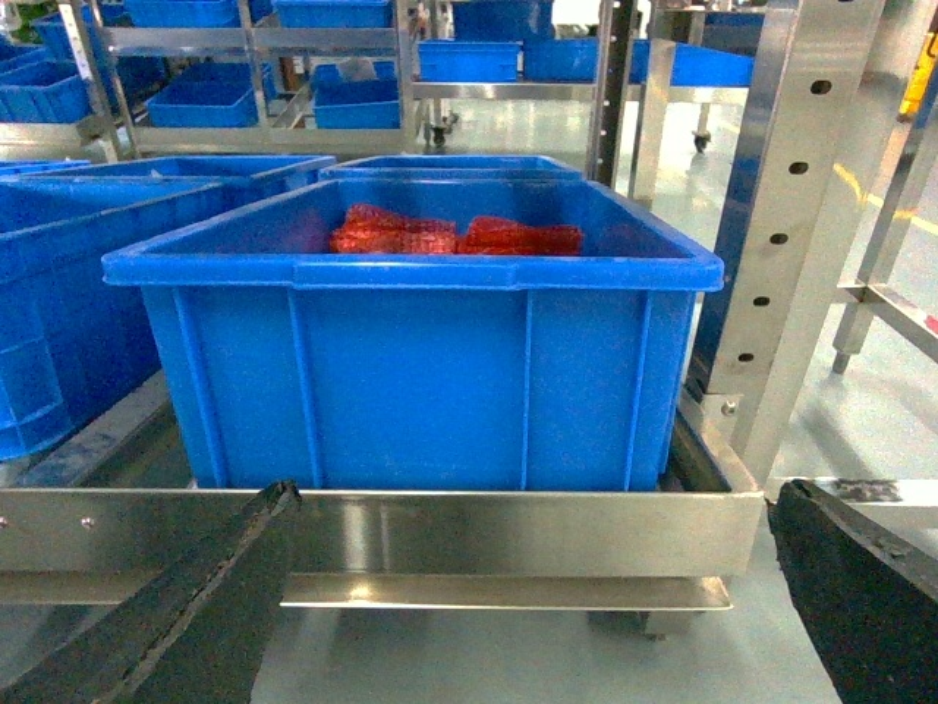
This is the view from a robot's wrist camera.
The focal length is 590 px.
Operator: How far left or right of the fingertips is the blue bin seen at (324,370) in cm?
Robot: 10.4 cm left
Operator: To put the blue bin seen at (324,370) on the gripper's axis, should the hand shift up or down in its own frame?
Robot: down
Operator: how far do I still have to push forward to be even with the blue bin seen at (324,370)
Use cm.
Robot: 22.4 cm
